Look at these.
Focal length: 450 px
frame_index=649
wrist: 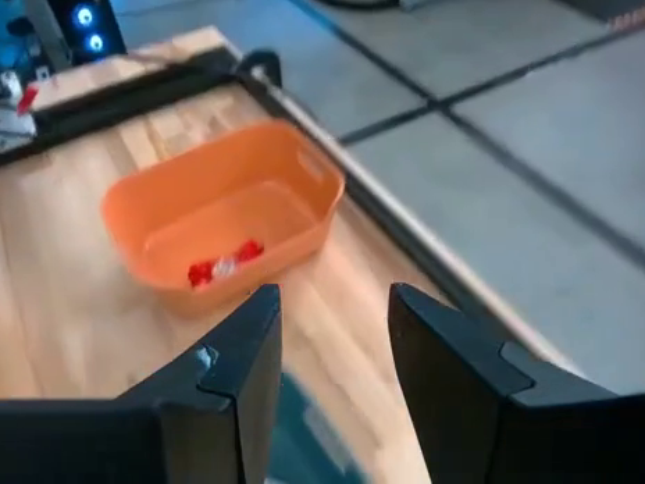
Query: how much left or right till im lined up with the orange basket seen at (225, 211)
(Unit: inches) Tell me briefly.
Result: It's 3.8 inches to the left.
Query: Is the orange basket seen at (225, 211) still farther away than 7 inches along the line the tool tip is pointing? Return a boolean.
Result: True
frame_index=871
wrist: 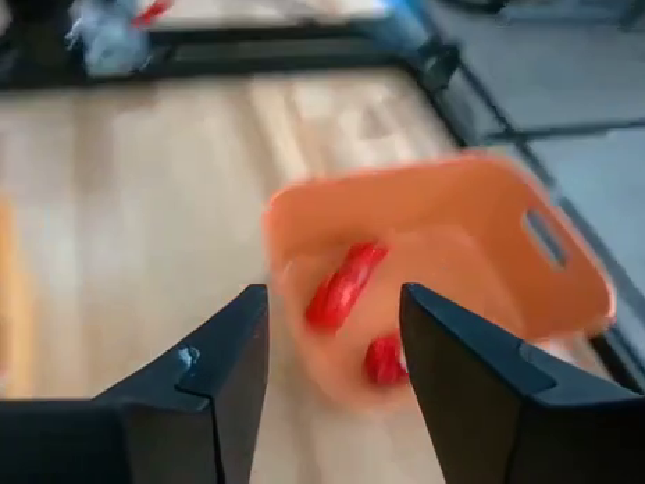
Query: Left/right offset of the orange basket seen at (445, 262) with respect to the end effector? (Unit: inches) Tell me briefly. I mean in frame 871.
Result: That's 4.1 inches to the right.
